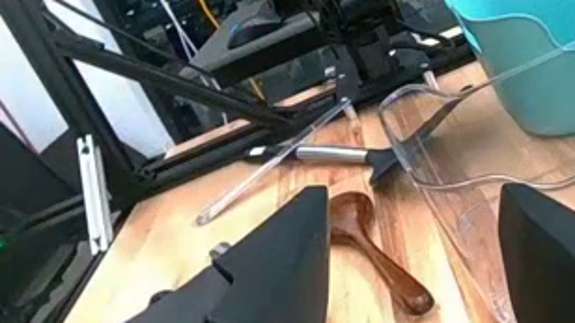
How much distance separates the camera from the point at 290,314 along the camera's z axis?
0.075 m

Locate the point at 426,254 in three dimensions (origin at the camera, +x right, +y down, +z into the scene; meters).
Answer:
(0.100, 0.066, 0.428)

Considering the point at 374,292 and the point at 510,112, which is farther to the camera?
the point at 510,112

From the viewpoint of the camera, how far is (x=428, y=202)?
47.5 cm

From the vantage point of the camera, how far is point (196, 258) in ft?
1.965

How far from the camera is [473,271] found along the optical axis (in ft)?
1.266

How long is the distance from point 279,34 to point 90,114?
1.544ft

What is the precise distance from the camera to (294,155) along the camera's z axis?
71.0 centimetres

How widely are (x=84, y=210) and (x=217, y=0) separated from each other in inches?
123.62

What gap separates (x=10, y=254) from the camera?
2.898 feet

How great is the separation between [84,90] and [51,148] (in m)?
3.125

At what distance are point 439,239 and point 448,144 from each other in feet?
0.495

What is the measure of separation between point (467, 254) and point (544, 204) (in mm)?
328

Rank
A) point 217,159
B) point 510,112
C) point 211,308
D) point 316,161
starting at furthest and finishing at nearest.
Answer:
1. point 217,159
2. point 316,161
3. point 510,112
4. point 211,308

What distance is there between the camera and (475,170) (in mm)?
497

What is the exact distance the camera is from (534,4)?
0.579m

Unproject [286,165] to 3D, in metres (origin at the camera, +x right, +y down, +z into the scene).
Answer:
(0.002, 0.003, 0.701)

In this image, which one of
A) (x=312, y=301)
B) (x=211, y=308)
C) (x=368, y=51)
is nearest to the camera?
(x=211, y=308)

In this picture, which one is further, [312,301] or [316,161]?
[316,161]

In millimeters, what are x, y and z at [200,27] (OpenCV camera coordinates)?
(-533, -851, 3842)

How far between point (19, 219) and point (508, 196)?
918mm

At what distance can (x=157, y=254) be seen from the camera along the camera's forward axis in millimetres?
647

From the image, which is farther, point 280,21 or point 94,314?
point 280,21
